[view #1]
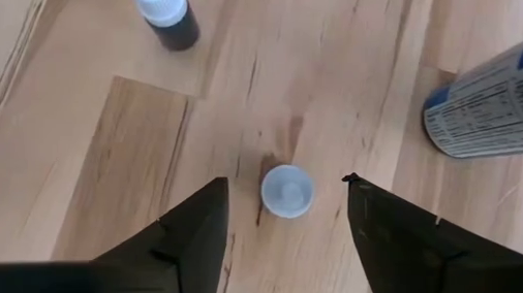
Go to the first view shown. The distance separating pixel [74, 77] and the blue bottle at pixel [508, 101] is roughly 7 inches.
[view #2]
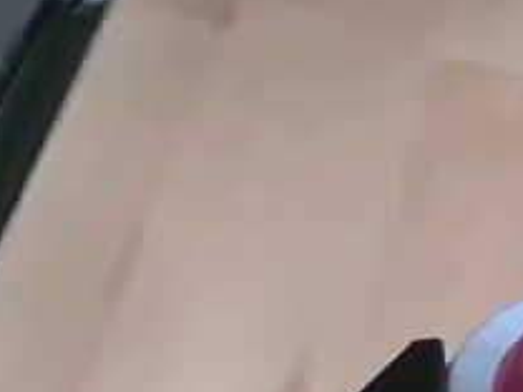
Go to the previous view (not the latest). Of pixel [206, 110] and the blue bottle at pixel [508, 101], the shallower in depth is the blue bottle at pixel [508, 101].
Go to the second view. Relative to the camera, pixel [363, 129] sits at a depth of 13 inches.
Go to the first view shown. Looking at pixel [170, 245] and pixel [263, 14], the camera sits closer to pixel [170, 245].
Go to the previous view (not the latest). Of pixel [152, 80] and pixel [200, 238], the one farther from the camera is pixel [152, 80].
